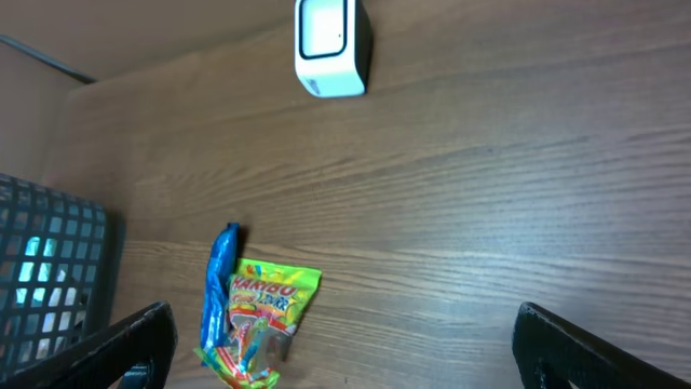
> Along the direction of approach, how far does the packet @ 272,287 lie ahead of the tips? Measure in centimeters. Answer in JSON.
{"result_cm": 28.0}
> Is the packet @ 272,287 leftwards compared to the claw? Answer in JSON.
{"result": true}
